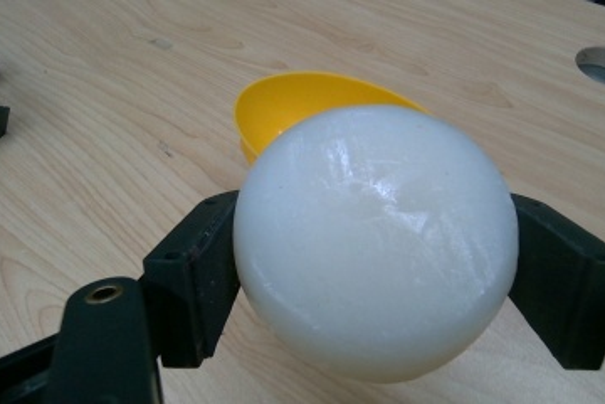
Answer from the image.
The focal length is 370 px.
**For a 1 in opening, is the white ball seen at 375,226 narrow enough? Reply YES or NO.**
NO.

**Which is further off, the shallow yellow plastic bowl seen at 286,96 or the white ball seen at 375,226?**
The shallow yellow plastic bowl.

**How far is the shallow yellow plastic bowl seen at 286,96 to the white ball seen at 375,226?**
15.5 cm.

